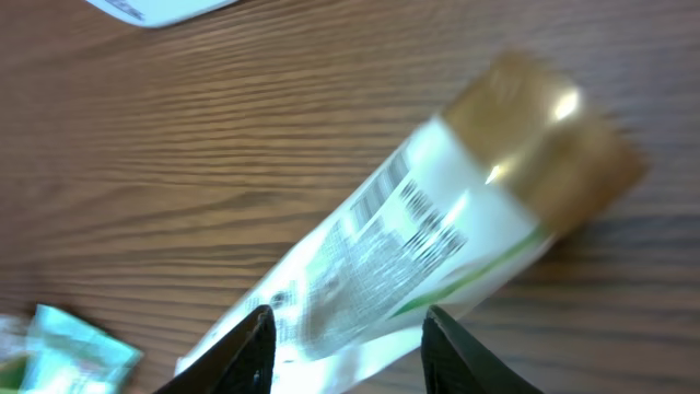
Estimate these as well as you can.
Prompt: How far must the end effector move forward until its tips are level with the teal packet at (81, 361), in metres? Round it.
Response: That'd be 0.08m.

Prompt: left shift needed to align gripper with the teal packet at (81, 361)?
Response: yep

